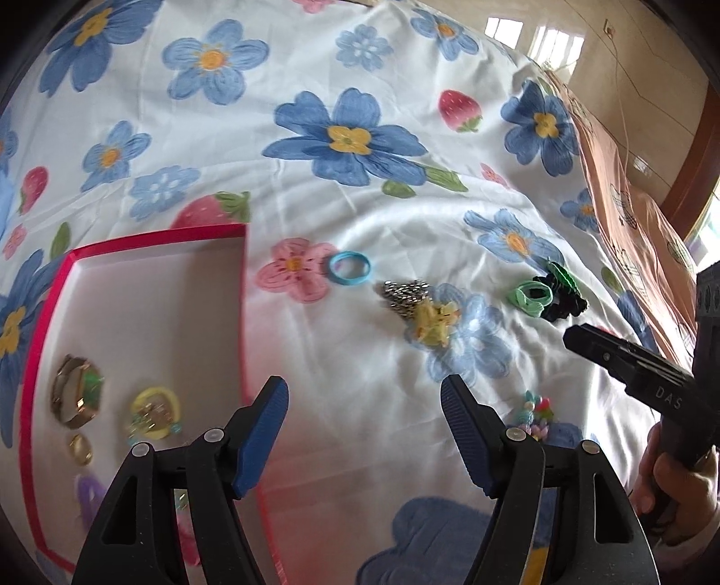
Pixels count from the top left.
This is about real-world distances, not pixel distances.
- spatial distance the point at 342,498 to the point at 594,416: 26 cm
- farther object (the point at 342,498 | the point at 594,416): the point at 594,416
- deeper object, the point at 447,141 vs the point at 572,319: the point at 447,141
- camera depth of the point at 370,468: 16 cm
